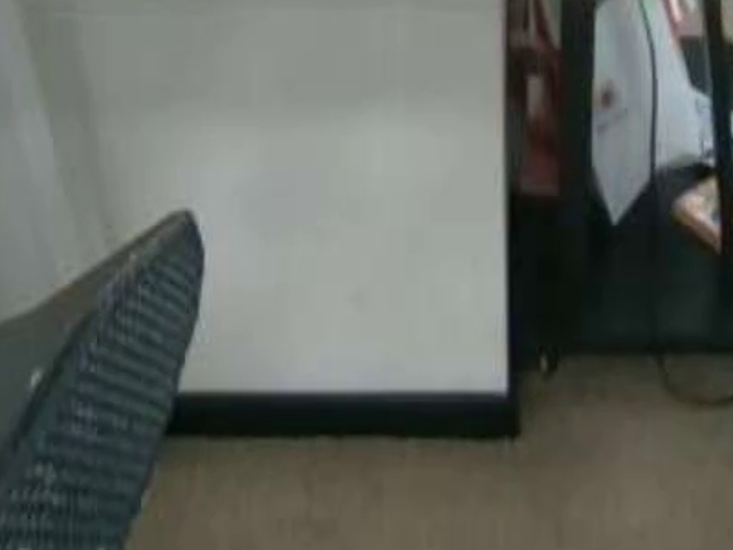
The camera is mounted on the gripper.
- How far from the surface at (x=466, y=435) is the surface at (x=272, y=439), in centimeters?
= 24.3
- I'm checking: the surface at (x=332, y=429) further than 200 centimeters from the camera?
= No.
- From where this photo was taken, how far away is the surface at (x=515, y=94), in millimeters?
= 1179
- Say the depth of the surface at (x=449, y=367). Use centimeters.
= 109.8
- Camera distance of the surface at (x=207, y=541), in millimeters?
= 1088
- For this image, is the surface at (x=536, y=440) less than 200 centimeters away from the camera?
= Yes.
